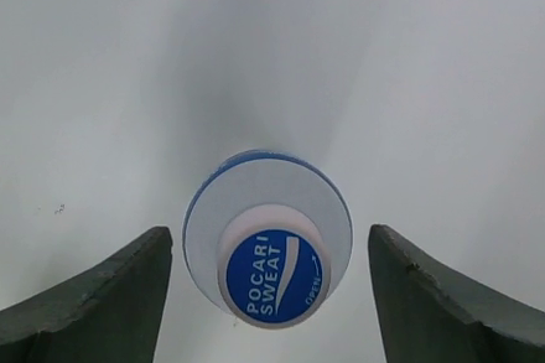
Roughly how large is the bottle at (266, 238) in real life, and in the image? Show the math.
Real size ~ 5.8 cm
Edge pixels: (208, 297), (327, 178)
Size in the image = sqrt((327 - 208)**2 + (297 - 178)**2) = 168 px
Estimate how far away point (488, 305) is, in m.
0.09
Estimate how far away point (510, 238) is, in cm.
33.9
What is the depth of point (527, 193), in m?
0.34
